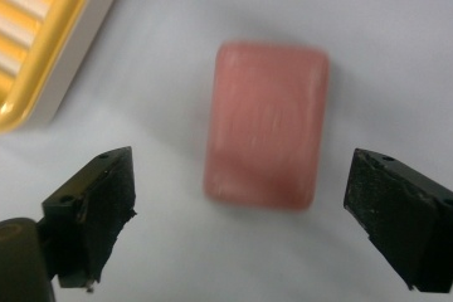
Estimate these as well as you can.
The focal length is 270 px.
Could you tell me the width of the pink soap bar at column 271, row 77? (Unit: centimetres) Roughly is fine. Say it as you would aloud. -> Five centimetres
What length does the pink soap bar at column 271, row 77 have? (Unit: centimetres) Roughly is fine. Say it as you would aloud. -> Seven centimetres
